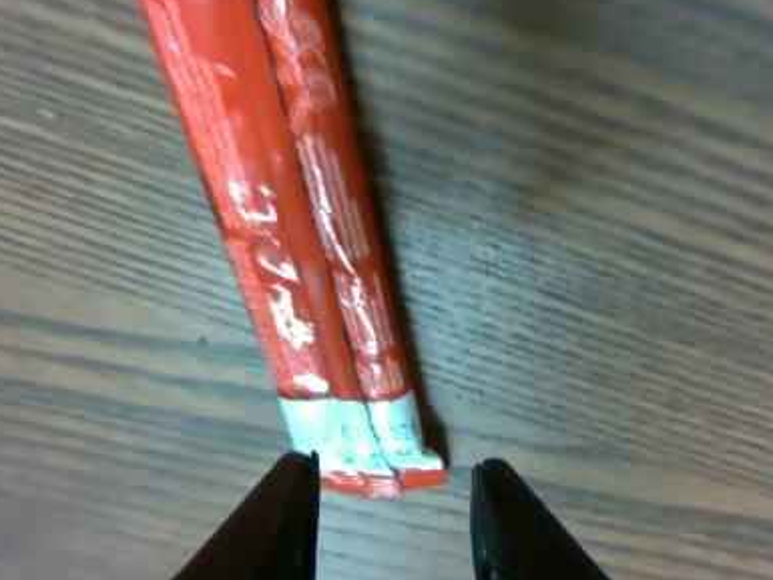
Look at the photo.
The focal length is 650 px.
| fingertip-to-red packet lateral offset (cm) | 2.4 to the left |
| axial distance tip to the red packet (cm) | 3.2 |
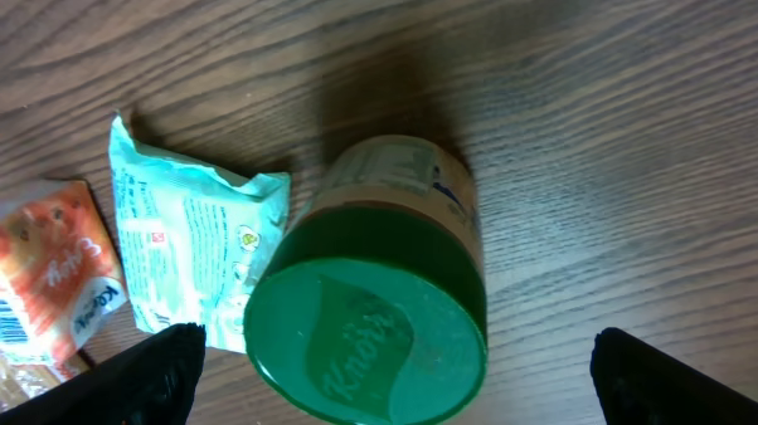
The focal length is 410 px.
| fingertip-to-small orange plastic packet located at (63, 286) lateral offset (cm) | 15.6 to the left |
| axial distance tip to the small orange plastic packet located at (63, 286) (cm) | 8.0 |
